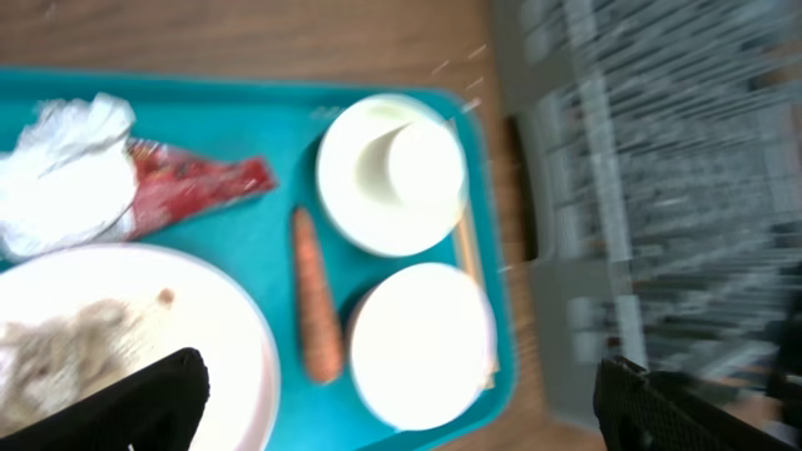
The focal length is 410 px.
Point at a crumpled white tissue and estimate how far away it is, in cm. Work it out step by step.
Pixel: (63, 176)
Edges: (68, 102), (68, 246)
Size in the image = 246 - 102 = 144 px
Physical size ~ 8.1 cm
Depth = focal length * physical size / size in the image = 410 * 8.1 / 144 = 23.1 cm
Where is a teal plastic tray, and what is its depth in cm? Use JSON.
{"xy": [251, 244], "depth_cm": 29.5}
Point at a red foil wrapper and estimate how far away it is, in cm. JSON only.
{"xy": [188, 188], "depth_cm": 26.4}
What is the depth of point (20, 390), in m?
0.223
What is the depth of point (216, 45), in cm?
30.1
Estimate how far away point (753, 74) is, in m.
0.604
